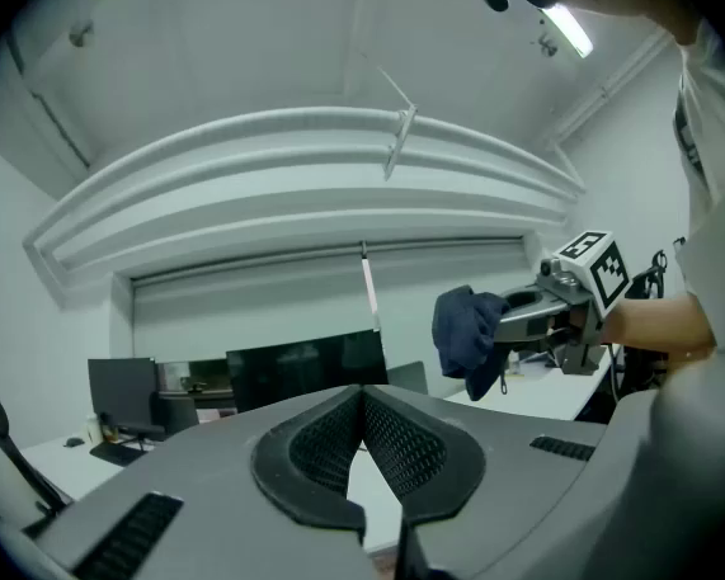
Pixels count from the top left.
What's the depth to the spot at x=502, y=333? In mm, please. Leave out the unit.
177
Give me the depth of the spot at x=215, y=300. In mm, please. Leave out the unit.
1046
What depth would a depth sensor at the camera report for the spot at x=263, y=243? In mm, please. Leave out the unit.
1026
Could you estimate how far the spot at x=494, y=216 is from the camera? In mm, please. Leave out the unit.
1401
Estimate how far from the lens the spot at x=259, y=300 is. In mm, please. Leave out the unit.
1107
Estimate how far from the lens the spot at x=208, y=224 is. In mm, please. Leave out the unit.
964
Tell me how far into the scene the spot at x=483, y=230 sits, measured from the camera. In mm, please. Leave out the unit.
1404
